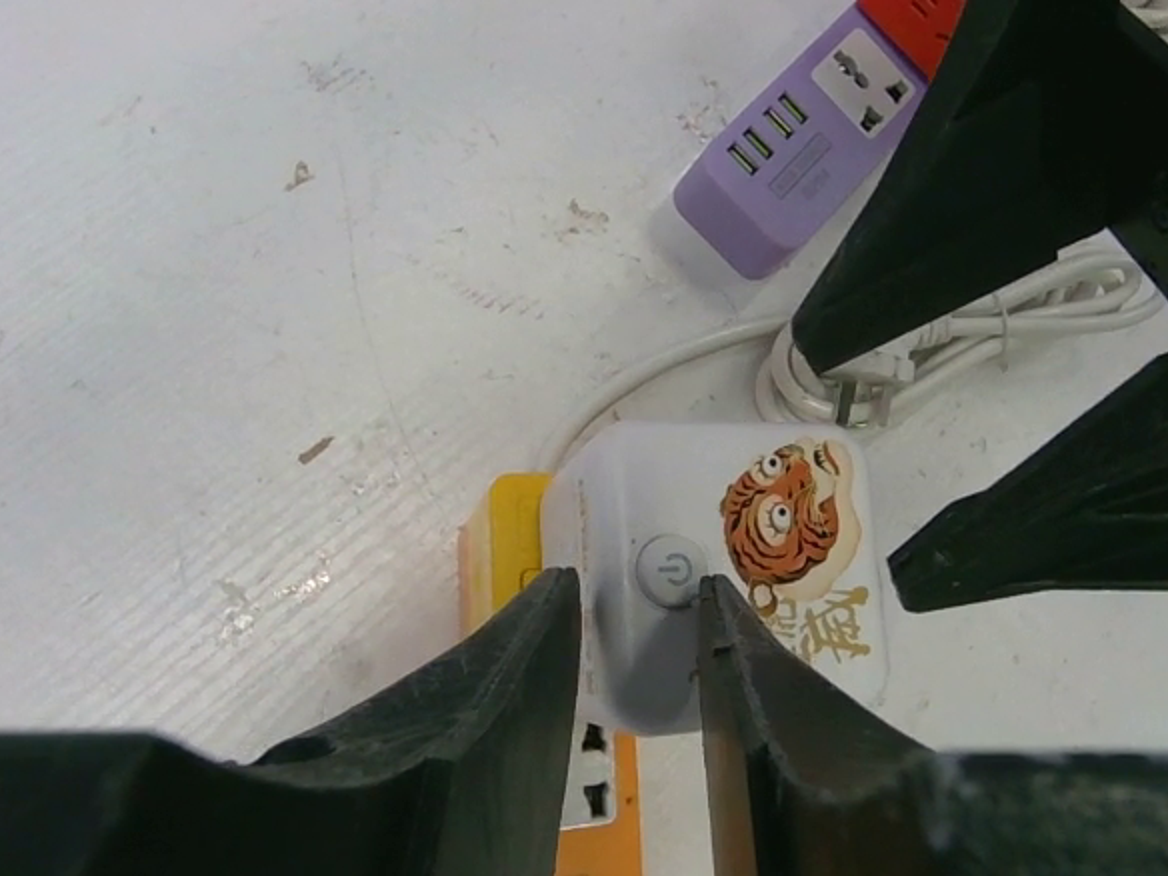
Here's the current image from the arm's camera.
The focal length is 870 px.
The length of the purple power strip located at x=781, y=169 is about 105 mm.
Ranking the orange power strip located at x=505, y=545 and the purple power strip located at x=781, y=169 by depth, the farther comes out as the purple power strip.
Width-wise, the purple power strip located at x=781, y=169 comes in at 48 mm.
